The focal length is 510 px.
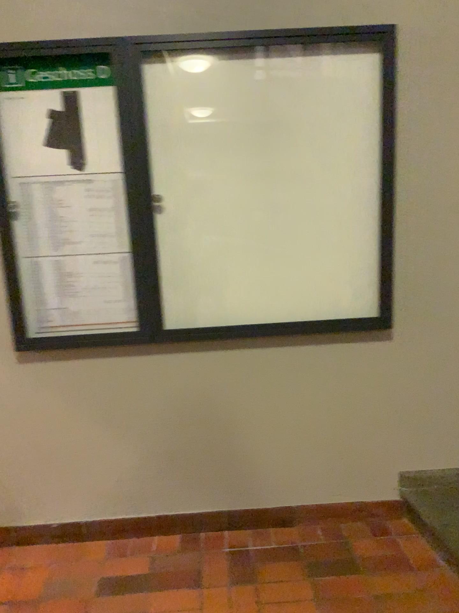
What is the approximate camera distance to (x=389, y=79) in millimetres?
1908

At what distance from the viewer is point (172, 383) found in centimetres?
211

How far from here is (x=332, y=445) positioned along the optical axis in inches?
86.6

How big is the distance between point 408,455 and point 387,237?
958 millimetres

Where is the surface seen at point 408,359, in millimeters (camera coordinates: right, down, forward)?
(757, 249, 2137)

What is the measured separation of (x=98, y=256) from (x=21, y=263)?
300 mm

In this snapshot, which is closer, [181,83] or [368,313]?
[181,83]

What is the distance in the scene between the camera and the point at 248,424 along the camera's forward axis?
217cm

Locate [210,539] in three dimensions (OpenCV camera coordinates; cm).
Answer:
(-8, 101, 216)

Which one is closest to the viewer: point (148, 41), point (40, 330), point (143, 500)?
point (148, 41)

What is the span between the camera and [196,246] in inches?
79.0

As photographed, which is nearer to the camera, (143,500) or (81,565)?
(81,565)

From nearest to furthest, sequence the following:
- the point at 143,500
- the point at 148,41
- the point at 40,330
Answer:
1. the point at 148,41
2. the point at 40,330
3. the point at 143,500

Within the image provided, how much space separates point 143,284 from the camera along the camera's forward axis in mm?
2008

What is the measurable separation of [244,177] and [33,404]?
126cm

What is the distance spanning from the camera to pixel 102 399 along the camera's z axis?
2.12 m

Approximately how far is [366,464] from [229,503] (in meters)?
0.62

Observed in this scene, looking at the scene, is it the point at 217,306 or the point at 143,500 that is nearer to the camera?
the point at 217,306

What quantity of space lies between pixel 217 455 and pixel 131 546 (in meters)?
0.52

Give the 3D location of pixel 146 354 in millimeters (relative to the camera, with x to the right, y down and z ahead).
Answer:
(-337, 222, 2072)

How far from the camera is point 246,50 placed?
1864 millimetres

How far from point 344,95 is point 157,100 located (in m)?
0.70

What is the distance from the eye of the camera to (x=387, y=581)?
1.87 meters
